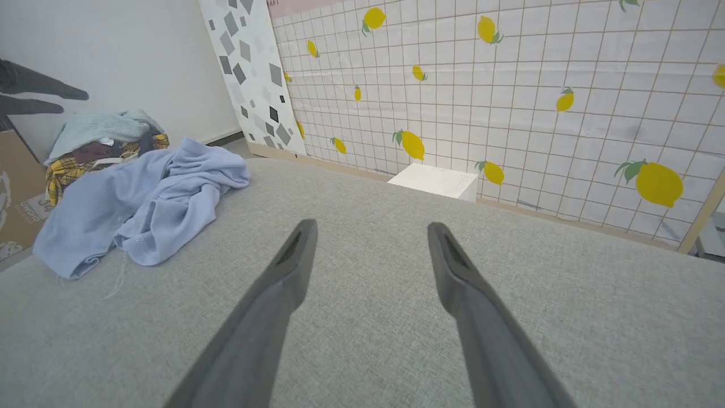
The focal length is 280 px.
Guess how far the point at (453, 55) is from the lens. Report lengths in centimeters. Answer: 68.7 centimeters.
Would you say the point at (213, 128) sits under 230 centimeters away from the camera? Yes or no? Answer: yes
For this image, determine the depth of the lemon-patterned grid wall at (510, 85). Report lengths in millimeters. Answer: It's roughly 642 millimeters from the lens.
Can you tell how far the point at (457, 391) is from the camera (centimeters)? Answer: Maybe 14.6 centimeters.
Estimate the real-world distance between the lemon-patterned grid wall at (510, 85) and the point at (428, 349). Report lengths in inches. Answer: ~26.1 inches
